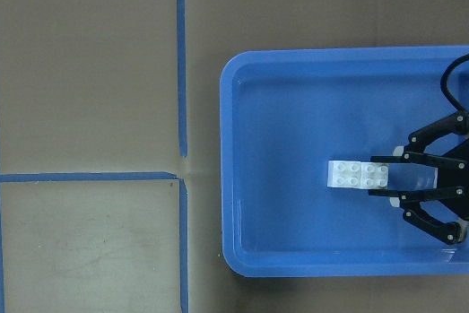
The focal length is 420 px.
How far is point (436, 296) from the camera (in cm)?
49.7
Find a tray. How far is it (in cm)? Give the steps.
Position in the image: (300, 109)
Edges: (343, 49), (348, 275)
Size in the image = √((348 − 343)² + (275 − 49)²) = 226 px
Actual size ≈ 24.4 cm
Distance = focal length × actual size / size in the image = 420 × 24.4 / 226 = 45.3 cm
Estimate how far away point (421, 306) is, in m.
0.498
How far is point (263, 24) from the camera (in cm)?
48.0
